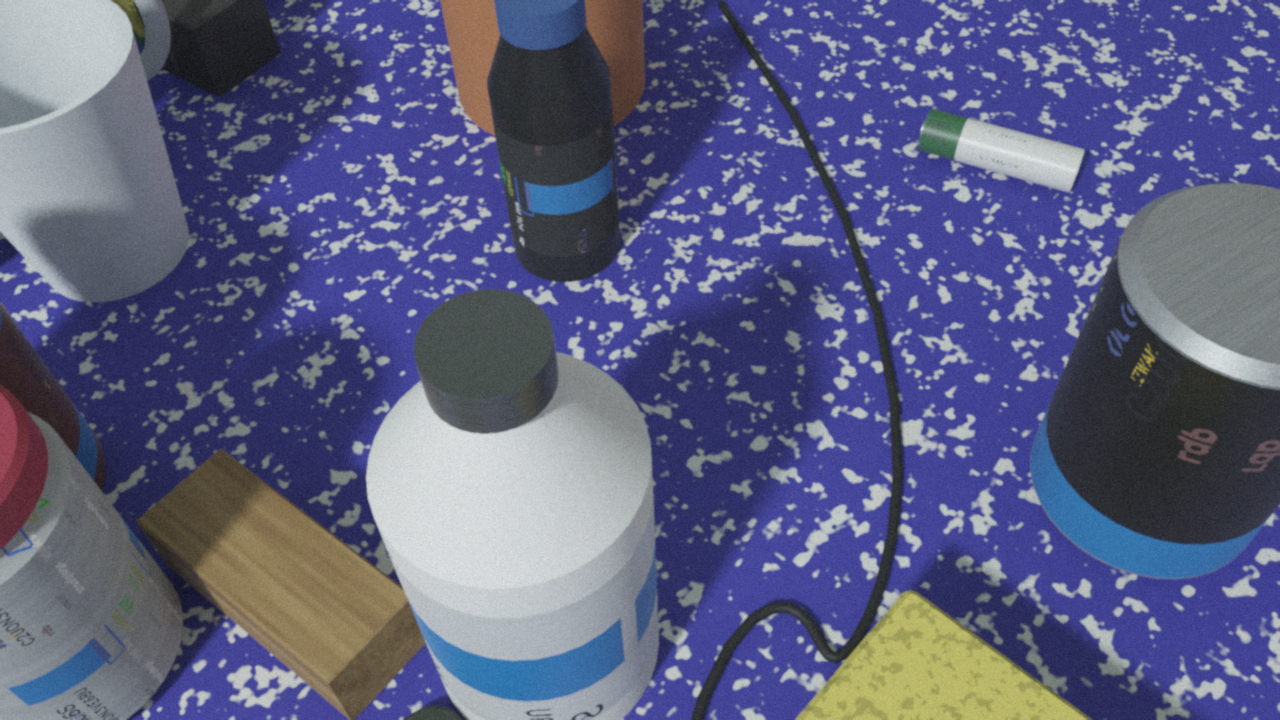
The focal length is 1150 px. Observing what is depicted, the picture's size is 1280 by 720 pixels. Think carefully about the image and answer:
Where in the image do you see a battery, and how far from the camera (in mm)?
(1000, 150), 476 mm

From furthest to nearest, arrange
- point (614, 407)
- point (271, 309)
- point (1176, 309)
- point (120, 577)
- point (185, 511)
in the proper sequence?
1. point (271, 309)
2. point (185, 511)
3. point (120, 577)
4. point (1176, 309)
5. point (614, 407)

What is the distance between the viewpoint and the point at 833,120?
51.3cm

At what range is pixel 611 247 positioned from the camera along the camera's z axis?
0.458 metres

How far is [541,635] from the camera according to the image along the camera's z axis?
282 millimetres

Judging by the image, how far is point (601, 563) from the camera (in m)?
0.269

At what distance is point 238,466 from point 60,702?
0.085 metres

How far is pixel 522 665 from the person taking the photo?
0.294m

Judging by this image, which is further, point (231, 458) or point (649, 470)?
point (231, 458)

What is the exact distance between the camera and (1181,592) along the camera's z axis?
368mm

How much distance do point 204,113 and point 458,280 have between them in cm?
16.6

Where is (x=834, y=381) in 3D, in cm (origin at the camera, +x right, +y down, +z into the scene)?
(7.2, 0.8, 42.4)

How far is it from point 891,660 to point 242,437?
24.2cm

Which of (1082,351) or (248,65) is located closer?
(1082,351)

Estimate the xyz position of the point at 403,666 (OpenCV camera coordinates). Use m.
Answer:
(-0.074, 0.096, 0.360)

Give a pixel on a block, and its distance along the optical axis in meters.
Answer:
[286,582], 0.345 meters

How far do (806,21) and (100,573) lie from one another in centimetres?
40.2

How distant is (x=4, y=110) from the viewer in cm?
44.4

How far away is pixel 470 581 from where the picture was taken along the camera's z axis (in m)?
0.261
